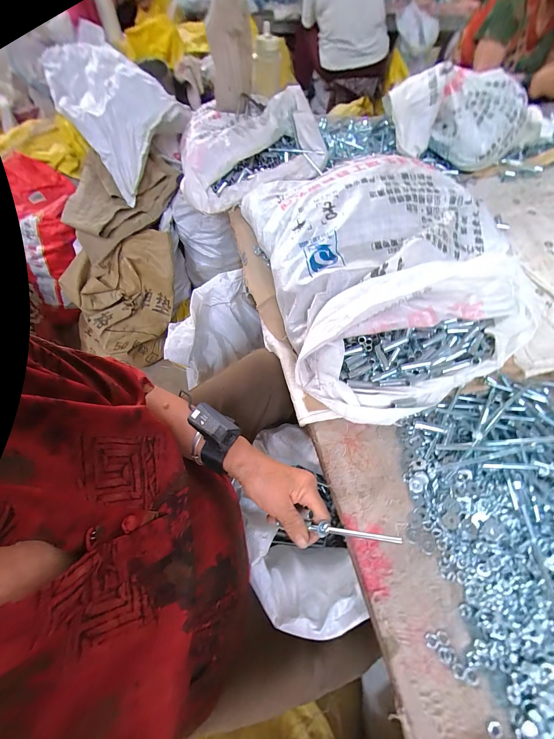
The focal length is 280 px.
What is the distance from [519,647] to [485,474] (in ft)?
0.595

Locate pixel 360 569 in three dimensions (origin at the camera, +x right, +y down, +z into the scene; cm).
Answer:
(10.2, 24.5, 33.9)

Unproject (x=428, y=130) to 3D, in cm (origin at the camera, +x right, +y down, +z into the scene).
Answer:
(40.4, -63.5, 79.1)

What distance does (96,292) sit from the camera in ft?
2.885

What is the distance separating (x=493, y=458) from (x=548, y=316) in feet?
1.360

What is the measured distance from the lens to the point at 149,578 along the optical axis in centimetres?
23.3

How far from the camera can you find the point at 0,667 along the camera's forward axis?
13.4 cm

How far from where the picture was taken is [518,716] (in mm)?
276

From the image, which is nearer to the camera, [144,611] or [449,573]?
[144,611]

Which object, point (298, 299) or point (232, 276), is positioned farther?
point (232, 276)

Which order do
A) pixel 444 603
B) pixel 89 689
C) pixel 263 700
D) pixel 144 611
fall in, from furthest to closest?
pixel 263 700, pixel 444 603, pixel 144 611, pixel 89 689

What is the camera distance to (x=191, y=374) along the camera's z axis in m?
0.761

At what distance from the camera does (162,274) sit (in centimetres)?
86.4

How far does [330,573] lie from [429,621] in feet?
0.524

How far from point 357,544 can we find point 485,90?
1123 mm

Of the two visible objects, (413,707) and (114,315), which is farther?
(114,315)

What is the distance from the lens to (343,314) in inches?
16.29

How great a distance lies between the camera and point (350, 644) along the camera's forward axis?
452 mm

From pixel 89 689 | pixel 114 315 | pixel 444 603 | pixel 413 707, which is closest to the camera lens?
pixel 89 689

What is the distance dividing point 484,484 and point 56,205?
1.205m

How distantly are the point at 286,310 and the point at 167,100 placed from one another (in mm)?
727

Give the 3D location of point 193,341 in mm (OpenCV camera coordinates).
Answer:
(-219, -72, 747)

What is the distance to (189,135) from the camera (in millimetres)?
765
